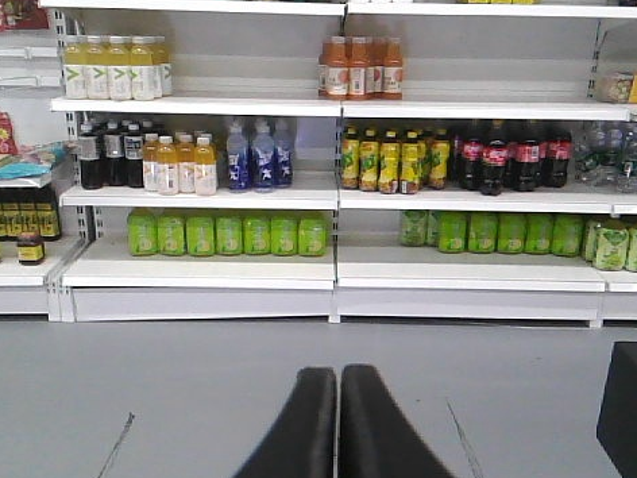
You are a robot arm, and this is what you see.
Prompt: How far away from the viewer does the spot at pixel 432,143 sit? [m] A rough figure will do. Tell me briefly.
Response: 2.2 m from the camera.

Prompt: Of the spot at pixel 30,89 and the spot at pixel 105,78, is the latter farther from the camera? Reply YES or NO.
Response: NO

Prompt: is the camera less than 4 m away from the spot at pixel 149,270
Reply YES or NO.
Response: YES

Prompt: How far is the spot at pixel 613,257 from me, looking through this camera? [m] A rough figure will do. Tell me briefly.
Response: Estimated at 2.2 m.

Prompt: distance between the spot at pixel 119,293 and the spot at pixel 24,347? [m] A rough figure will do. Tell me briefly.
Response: Estimated: 0.3 m.

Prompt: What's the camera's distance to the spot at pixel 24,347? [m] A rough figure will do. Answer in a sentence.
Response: That's 2.1 m.

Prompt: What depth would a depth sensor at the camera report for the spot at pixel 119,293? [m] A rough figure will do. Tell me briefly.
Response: Maybe 2.2 m.

